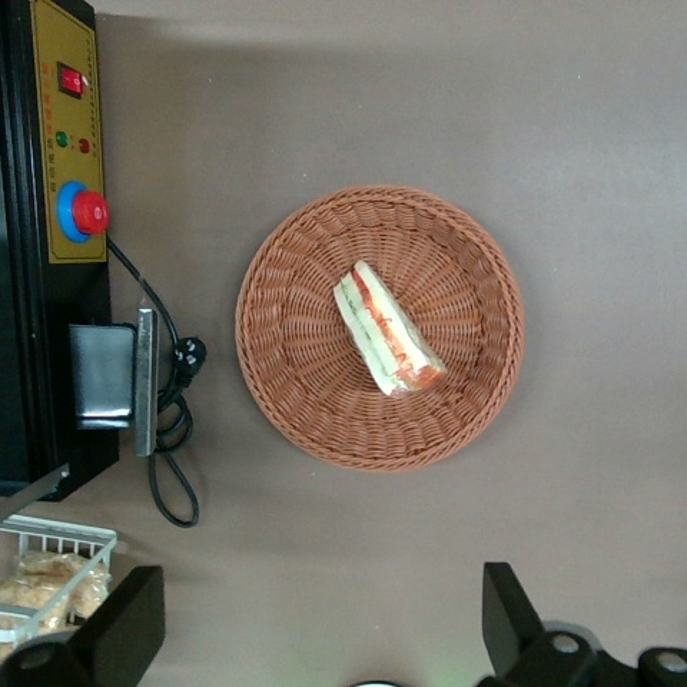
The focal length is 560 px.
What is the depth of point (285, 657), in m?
0.684
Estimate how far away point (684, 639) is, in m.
0.664
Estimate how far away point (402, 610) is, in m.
0.669
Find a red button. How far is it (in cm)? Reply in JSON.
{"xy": [76, 213], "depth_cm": 50.4}
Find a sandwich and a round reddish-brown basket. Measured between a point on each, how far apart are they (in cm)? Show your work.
Sandwich: pixel (385, 329), depth ≈ 53.9 cm
Round reddish-brown basket: pixel (298, 402), depth ≈ 59.6 cm
Difference across the image ≈ 12.2 cm
Depth difference = 59.6 - 53.9 = 5.7 cm
Distance = √(difference across the image² + depth difference²) = √(12.2² + 5.7²) = 13.5 cm
